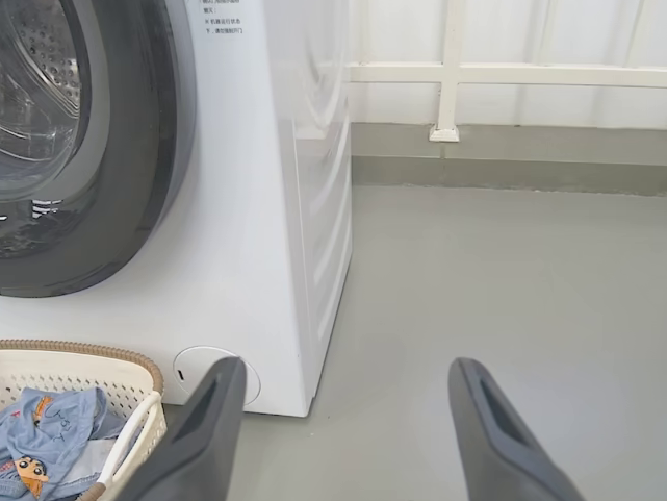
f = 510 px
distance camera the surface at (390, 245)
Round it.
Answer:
Approximately 99cm
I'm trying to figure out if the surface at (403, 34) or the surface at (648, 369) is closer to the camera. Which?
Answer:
The surface at (648, 369)
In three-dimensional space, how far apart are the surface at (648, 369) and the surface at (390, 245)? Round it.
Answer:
Approximately 47cm
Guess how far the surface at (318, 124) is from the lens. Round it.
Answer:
Approximately 56cm
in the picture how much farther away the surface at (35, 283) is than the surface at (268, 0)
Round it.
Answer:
Approximately 12cm
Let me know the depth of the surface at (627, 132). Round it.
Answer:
Approximately 129cm
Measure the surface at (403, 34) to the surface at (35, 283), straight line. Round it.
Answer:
Approximately 96cm
